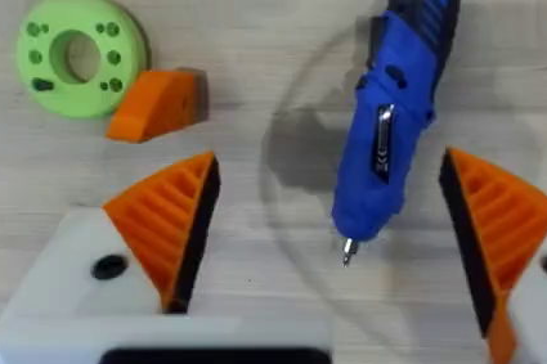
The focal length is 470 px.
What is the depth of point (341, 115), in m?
0.345
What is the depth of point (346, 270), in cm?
36.3
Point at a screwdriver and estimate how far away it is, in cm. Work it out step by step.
Position in the image: (398, 97)
Edge pixels: (356, 92), (434, 112)
Apparent size = √((434 − 356)² + (112 − 92)²) = 81 px
Physical size ≈ 5.4 cm
Depth = focal length × physical size ÷ apparent size = 470 × 5.4 ÷ 81 = 31.3 cm
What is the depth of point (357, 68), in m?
0.339
